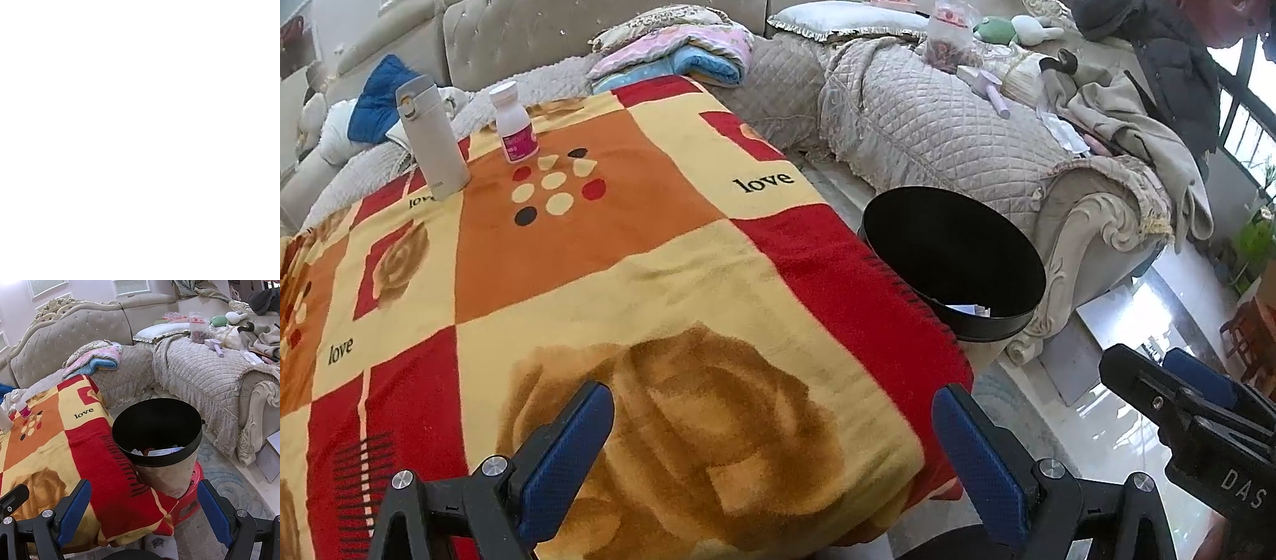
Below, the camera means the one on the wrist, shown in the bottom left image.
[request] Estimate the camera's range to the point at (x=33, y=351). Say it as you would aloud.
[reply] one hundred thirty-one centimetres
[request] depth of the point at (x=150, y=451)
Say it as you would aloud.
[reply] forty-four centimetres
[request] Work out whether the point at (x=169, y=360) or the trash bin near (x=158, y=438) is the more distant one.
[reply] the point at (x=169, y=360)
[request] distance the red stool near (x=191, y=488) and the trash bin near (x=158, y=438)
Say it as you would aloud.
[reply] twenty centimetres
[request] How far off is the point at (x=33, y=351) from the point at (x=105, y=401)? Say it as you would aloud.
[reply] one hundred eleven centimetres
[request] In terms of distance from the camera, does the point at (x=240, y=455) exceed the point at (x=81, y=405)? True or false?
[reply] true
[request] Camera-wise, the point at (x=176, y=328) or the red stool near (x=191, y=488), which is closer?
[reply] the red stool near (x=191, y=488)
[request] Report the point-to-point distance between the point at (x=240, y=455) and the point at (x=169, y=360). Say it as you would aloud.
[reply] eighty centimetres
